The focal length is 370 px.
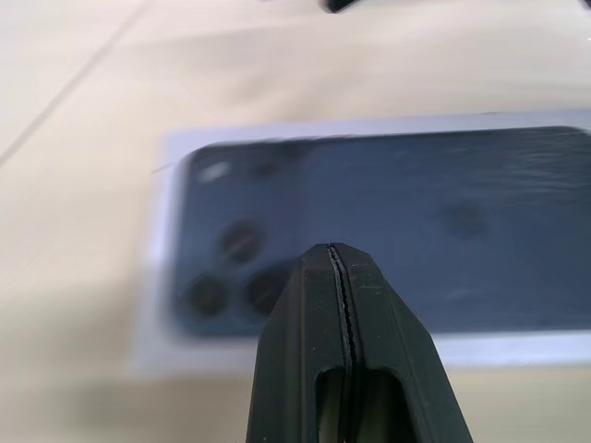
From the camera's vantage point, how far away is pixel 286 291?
7.3 cm

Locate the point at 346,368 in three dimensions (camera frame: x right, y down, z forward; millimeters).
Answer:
(8, 23, 58)

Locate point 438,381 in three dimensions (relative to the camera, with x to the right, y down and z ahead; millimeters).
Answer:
(22, 25, 57)

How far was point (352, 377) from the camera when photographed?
59mm

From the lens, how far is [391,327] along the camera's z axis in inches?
2.50

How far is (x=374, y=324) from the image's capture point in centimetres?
6.3

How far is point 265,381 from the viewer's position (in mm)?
58

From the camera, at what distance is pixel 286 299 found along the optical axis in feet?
0.233

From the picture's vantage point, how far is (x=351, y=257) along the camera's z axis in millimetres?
81

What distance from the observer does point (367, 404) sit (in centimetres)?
6.0

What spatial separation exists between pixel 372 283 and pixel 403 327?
0.011 metres

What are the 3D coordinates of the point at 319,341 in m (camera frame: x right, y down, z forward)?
(0.004, 0.020, 0.060)

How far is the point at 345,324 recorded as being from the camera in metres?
0.064

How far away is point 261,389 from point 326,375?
0.010 m
